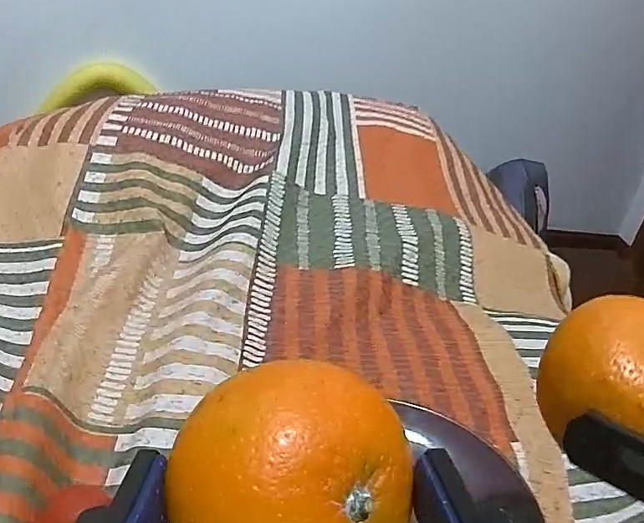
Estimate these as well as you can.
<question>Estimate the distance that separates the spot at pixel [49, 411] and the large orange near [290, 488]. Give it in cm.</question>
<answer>~22.9 cm</answer>
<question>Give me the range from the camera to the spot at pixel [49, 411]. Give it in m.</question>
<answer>~0.257 m</answer>
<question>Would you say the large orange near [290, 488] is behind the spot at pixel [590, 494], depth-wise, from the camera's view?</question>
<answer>no</answer>
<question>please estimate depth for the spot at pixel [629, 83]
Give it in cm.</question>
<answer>~162.0 cm</answer>
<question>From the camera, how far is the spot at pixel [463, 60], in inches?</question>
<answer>~55.7 in</answer>
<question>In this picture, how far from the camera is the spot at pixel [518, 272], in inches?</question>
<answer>~21.1 in</answer>
